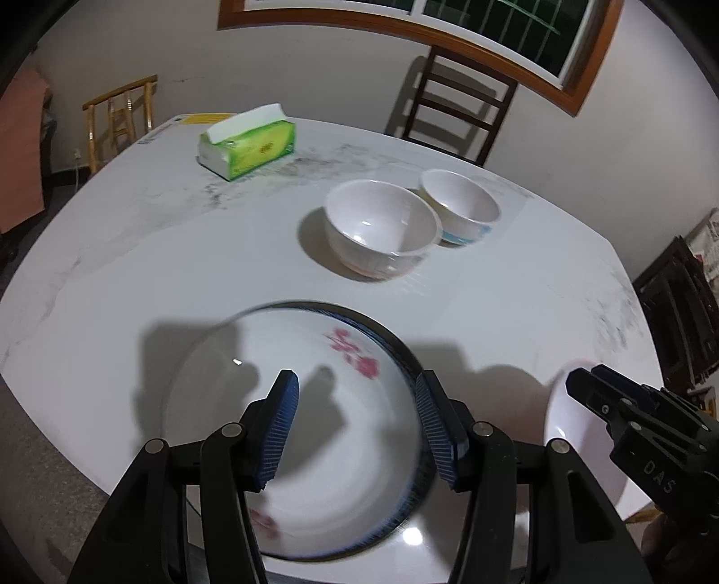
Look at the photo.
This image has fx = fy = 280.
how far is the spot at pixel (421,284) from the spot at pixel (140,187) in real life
They're about 45.3 centimeters apart.

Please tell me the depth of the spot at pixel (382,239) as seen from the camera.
30.9 centimeters, roughly.

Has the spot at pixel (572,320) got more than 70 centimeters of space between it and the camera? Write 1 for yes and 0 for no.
0

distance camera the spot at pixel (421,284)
29.7 centimeters or so.

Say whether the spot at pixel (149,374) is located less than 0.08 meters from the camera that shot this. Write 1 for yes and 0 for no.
0

